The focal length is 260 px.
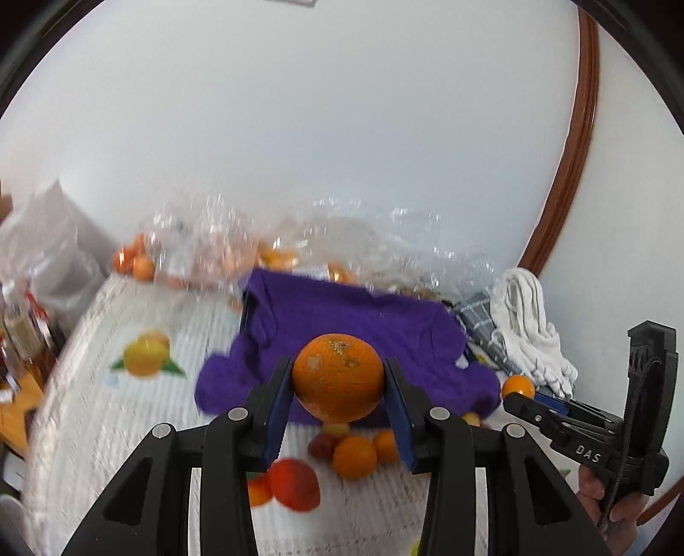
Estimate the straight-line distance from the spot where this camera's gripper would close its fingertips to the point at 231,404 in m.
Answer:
0.12

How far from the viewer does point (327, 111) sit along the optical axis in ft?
1.14

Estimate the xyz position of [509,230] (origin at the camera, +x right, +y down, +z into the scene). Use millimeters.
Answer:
(451, -175, 569)

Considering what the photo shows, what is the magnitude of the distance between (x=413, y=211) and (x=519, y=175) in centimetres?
36.5

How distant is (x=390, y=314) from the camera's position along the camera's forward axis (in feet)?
1.38

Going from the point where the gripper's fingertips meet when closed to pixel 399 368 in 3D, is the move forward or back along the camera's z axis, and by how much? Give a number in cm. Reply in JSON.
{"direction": "back", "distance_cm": 2.6}

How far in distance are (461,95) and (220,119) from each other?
440 mm

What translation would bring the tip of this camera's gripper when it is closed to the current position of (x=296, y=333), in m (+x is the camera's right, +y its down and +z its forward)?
(-0.051, 0.011, 0.192)

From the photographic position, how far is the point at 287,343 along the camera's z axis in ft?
0.99

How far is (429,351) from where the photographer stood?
374 millimetres

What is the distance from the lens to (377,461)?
7.96 inches

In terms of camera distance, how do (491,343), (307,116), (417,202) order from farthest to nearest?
(417,202), (491,343), (307,116)

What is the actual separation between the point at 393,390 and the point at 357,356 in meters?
0.02

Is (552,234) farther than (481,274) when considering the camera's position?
Yes

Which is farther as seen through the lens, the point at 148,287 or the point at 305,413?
the point at 148,287

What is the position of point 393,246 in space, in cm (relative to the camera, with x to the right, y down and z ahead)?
(9.8, -9.0, 45.3)

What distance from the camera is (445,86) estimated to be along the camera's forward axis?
342 millimetres

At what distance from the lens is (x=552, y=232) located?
552 mm

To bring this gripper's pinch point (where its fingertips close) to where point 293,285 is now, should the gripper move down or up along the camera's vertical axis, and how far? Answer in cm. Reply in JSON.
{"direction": "up", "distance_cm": 5.1}

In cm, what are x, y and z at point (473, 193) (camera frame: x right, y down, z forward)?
(29.5, -22.6, 48.6)

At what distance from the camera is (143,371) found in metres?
0.20

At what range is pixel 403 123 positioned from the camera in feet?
1.24

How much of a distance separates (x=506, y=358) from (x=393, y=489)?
1.059 feet

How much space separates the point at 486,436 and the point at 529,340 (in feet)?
1.47

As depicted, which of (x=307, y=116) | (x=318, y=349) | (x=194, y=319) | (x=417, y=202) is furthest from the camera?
(x=417, y=202)

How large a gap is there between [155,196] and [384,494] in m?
0.53

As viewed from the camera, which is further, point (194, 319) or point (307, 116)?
point (307, 116)
